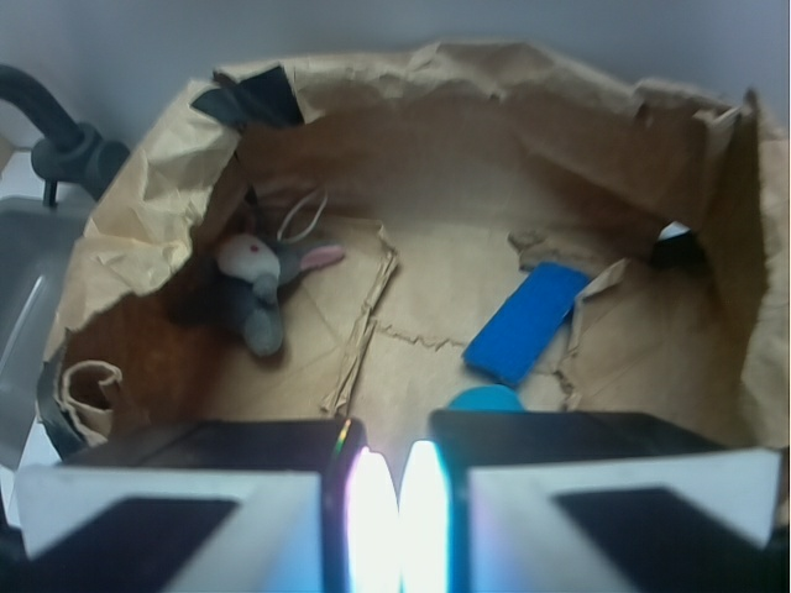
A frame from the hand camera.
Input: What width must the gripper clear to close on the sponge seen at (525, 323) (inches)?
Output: roughly 1.1 inches
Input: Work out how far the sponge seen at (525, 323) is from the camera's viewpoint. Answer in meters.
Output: Roughly 0.195 meters.
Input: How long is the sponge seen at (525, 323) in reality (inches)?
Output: 2.7 inches.
